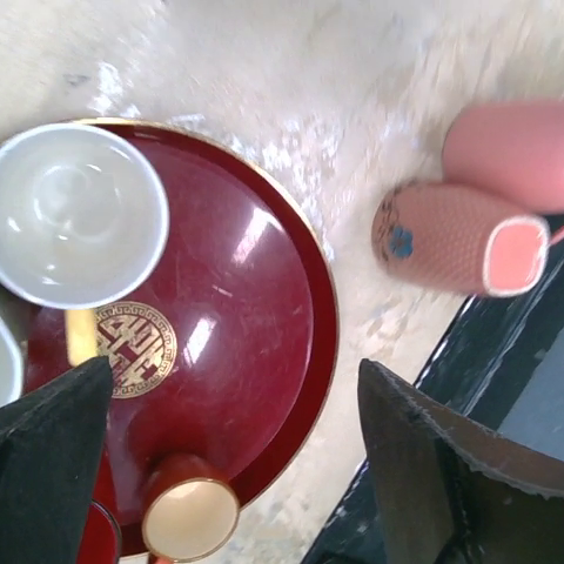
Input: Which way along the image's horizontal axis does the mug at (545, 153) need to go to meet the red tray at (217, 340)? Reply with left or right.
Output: left
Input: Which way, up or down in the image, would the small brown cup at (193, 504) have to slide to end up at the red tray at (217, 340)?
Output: up
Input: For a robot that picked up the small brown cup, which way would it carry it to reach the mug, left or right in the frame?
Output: right
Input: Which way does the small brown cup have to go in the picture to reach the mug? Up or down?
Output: up
